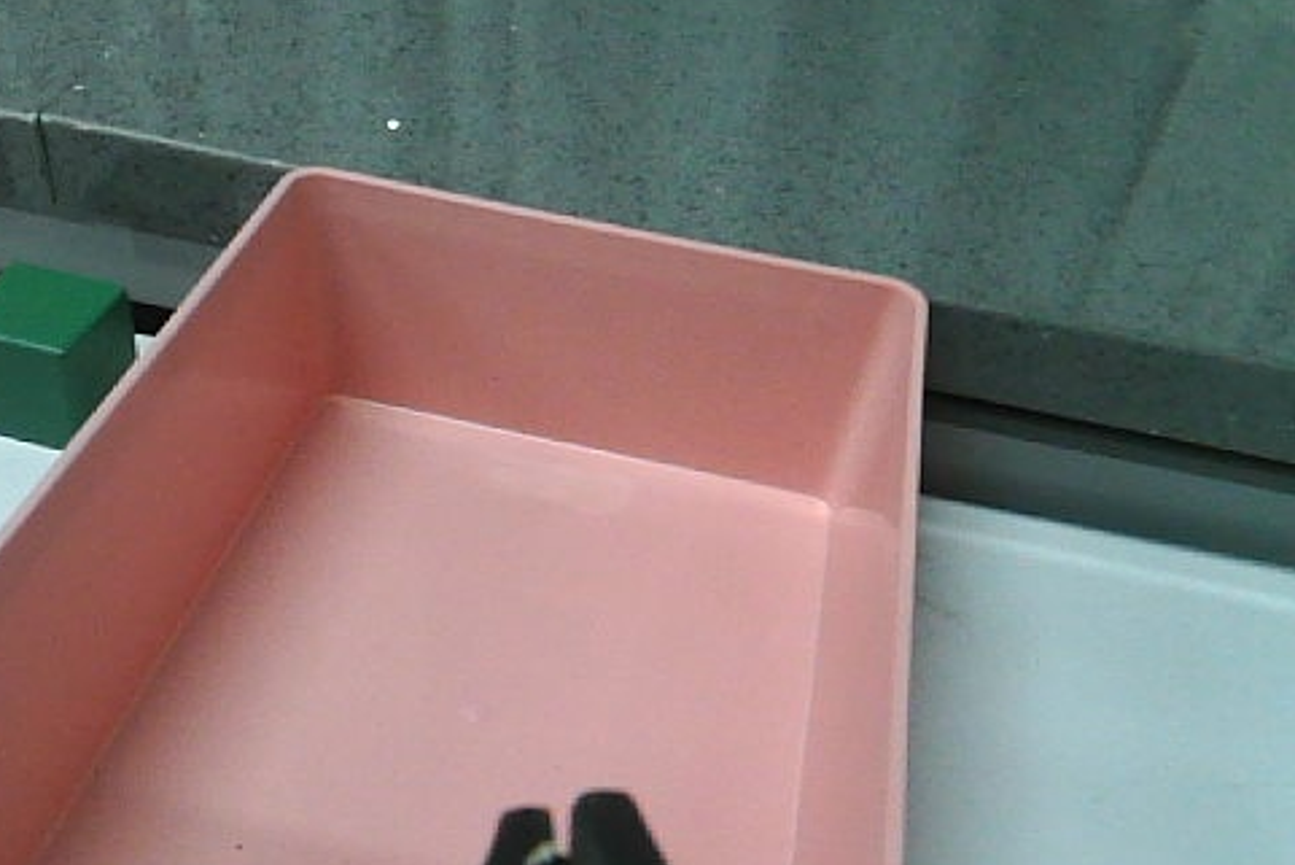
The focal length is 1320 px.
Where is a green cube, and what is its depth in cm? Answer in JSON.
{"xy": [41, 343], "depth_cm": 49.6}
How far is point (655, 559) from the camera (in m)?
0.51
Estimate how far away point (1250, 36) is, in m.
0.72
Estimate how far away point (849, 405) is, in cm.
50.9
